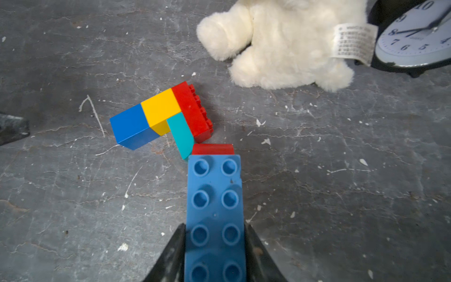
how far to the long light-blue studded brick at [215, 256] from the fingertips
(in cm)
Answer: 1.8 cm
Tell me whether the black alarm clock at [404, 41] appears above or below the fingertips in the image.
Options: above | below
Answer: above
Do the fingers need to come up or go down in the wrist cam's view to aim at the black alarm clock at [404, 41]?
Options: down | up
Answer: up
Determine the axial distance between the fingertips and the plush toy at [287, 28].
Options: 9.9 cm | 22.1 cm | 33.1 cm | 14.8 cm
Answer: 9.9 cm
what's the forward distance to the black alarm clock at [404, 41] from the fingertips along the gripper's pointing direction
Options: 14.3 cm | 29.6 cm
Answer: 14.3 cm
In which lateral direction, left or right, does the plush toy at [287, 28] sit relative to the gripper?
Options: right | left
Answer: right
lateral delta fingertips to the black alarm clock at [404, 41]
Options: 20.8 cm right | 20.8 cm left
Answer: 20.8 cm right
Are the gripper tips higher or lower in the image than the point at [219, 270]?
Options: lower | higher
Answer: higher
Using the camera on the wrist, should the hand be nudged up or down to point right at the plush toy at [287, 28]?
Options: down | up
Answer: up
